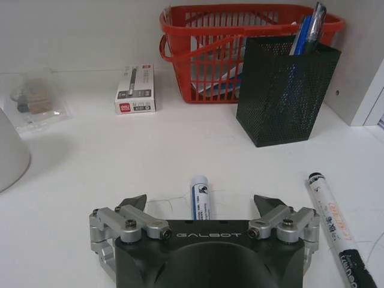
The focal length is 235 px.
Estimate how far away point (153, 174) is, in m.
0.251
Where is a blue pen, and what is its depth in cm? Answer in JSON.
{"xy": [301, 36], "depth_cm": 25.9}
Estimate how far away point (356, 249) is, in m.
0.170
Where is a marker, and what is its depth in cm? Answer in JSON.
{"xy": [332, 216], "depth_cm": 19.3}
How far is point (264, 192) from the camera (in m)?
0.231
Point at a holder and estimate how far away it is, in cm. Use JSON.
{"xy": [285, 89], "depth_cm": 24.2}
